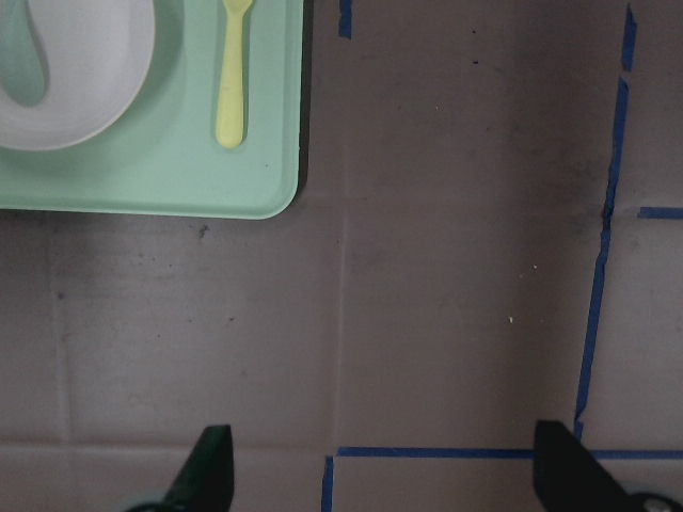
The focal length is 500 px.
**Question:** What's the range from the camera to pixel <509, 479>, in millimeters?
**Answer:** 487

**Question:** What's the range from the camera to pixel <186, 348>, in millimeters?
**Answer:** 447

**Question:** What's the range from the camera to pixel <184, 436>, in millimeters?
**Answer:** 464

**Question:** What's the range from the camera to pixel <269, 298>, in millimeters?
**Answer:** 441

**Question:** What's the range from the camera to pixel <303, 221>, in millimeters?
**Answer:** 429

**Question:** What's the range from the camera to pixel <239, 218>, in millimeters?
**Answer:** 416

